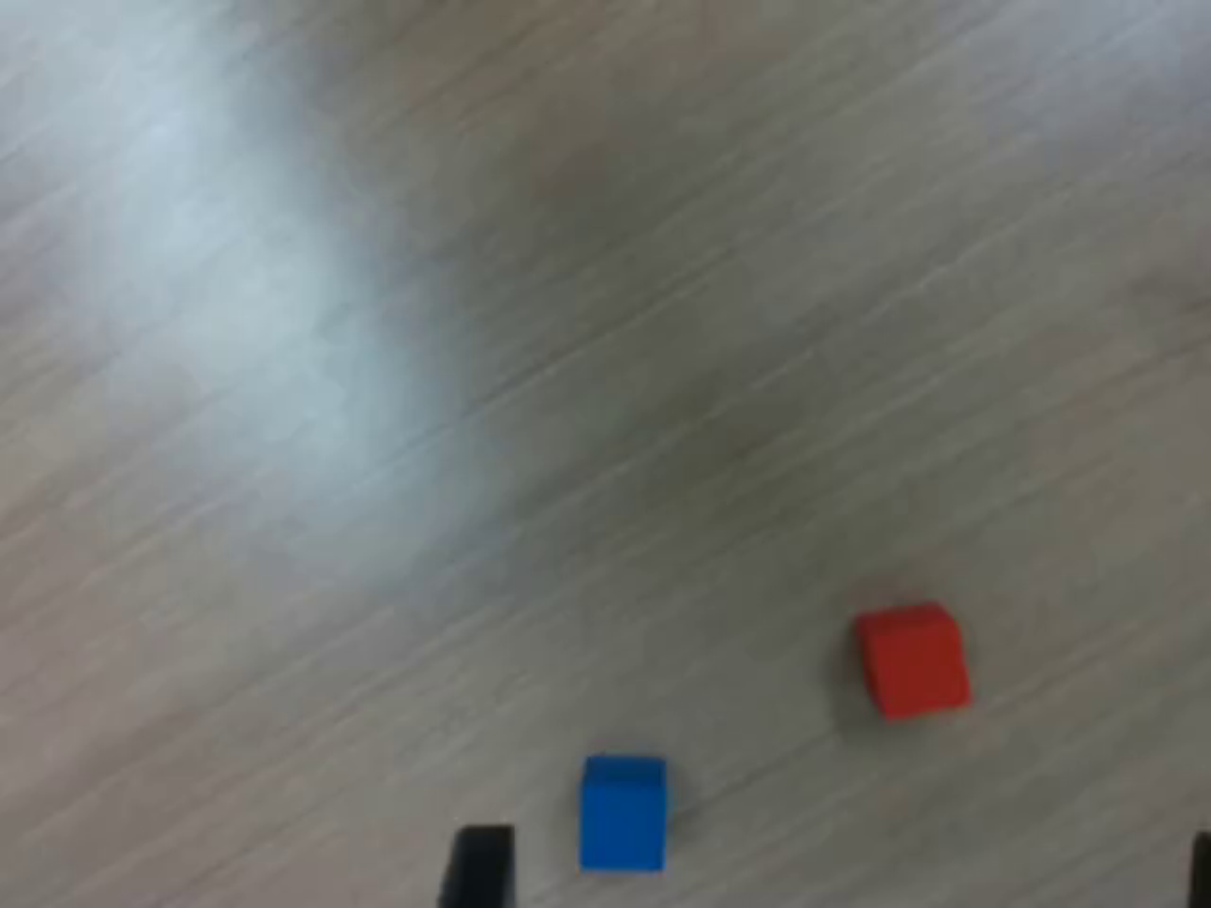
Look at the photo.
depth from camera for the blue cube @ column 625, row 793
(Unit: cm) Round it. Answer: It's 34 cm away.
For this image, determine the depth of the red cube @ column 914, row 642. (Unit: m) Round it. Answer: 0.34 m.
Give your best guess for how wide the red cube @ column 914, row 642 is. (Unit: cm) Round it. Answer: About 3 cm across.
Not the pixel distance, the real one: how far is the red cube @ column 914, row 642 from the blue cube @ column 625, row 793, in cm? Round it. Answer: About 10 cm apart.
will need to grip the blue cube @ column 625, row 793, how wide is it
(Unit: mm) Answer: Something like 25 mm.
